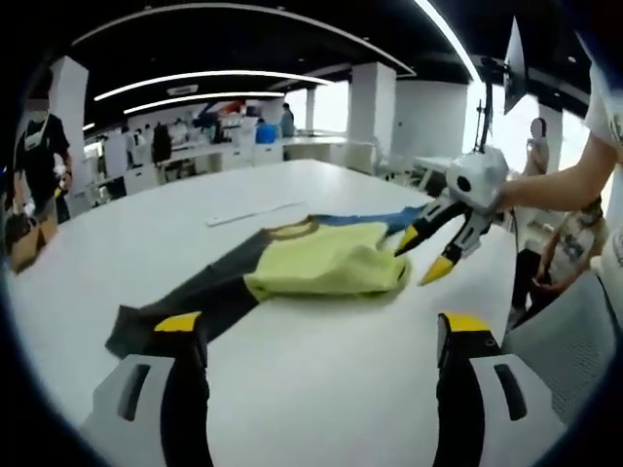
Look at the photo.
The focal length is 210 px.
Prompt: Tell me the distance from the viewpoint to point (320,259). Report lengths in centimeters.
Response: 34.5

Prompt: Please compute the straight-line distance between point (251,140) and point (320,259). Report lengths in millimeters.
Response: 2330

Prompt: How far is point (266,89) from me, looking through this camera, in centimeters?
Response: 505.4

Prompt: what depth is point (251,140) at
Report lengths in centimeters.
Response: 221.5

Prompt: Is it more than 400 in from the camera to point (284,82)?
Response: No

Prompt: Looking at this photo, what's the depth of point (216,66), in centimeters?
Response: 298.9

